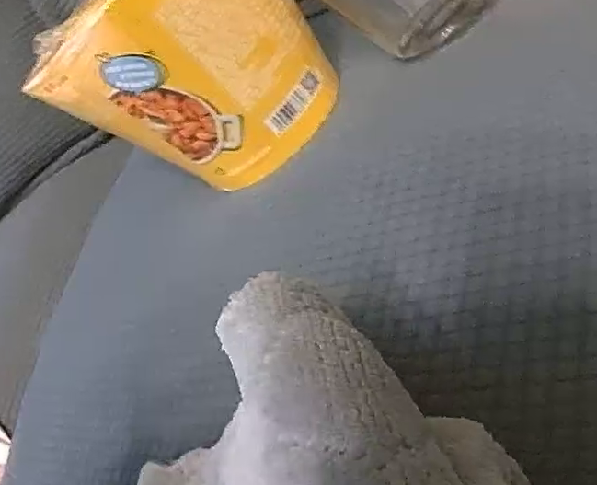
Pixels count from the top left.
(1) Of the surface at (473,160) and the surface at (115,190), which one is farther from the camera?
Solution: The surface at (115,190)
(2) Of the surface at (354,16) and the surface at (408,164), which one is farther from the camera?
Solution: The surface at (354,16)
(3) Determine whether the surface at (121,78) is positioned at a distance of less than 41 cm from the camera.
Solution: Yes
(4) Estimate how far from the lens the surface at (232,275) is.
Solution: Approx. 22.7 cm
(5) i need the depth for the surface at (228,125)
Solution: Approx. 23.4 cm
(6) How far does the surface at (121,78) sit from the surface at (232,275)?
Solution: Approx. 9.2 cm
